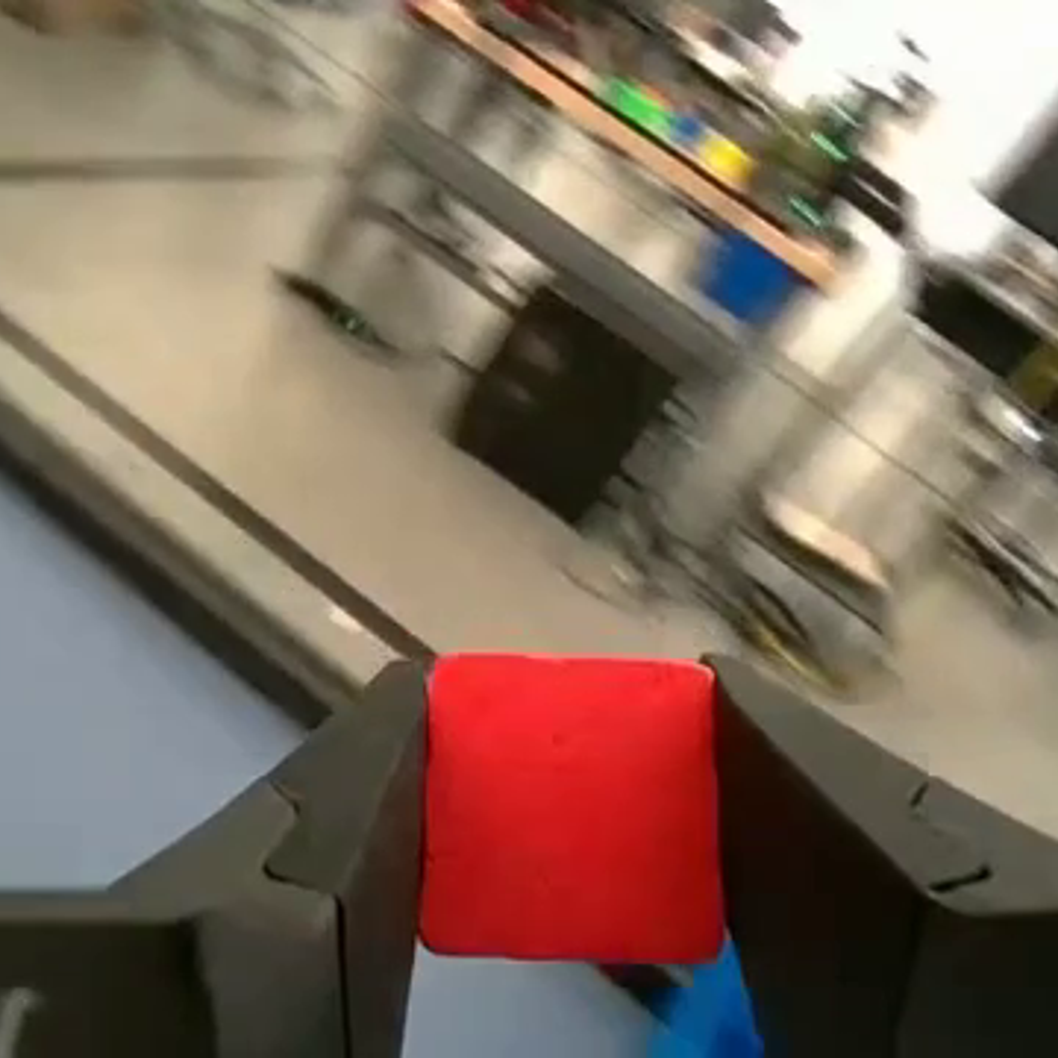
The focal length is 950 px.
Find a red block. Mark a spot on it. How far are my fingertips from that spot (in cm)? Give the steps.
Where the fingertips would meet: at (553, 693), depth ≈ 10.9 cm
Red block: at (571, 789), depth ≈ 9.2 cm
Forward = object depth - fingertip depth = 9.2 - 10.9 = -1.7 cm
Right of the fingertips ≈ 0.0 cm
Down from the fingertips ≈ 0.6 cm
Straight-line distance = √(forward² + right² + down²) = √((-1.7)² + 0.0² + 0.6²) = 1.8 cm
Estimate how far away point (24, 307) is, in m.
1.968
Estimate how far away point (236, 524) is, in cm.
180.4
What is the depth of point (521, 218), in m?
2.265
